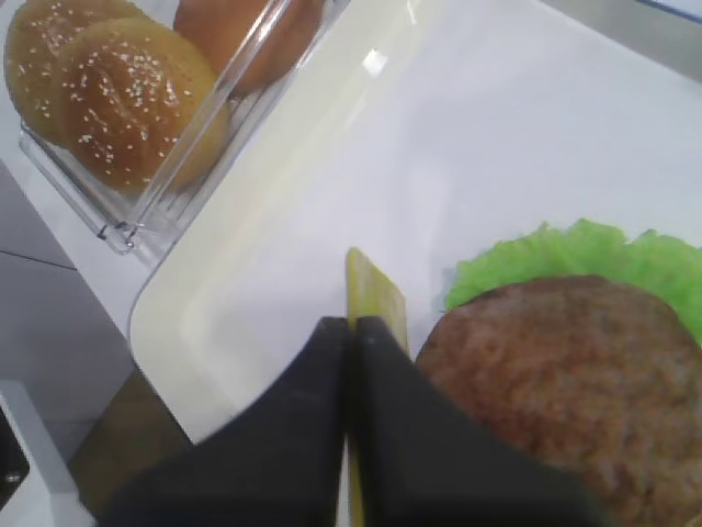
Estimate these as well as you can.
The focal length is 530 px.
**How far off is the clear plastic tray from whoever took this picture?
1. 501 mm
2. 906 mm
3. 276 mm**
3

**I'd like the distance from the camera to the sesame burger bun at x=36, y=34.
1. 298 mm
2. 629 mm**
1

